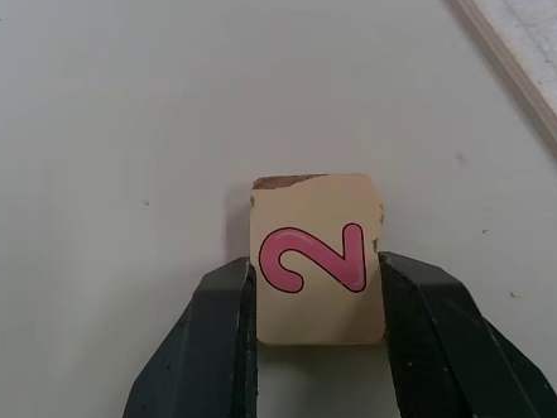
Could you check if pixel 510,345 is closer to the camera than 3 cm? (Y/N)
N
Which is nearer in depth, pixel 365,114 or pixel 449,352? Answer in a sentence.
Pixel 449,352 is nearer.
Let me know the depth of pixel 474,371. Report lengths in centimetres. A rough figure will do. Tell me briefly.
6 cm.
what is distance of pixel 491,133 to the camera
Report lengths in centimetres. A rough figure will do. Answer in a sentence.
Pixel 491,133 sits about 12 cm away.
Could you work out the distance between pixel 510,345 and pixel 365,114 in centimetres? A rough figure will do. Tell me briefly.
Close to 7 cm.
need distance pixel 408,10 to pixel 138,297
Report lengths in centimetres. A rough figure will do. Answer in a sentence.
It comes to 10 cm.
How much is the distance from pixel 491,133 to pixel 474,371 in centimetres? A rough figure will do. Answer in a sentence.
They're about 7 cm apart.
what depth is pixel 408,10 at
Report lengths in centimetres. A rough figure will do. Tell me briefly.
Close to 13 cm.
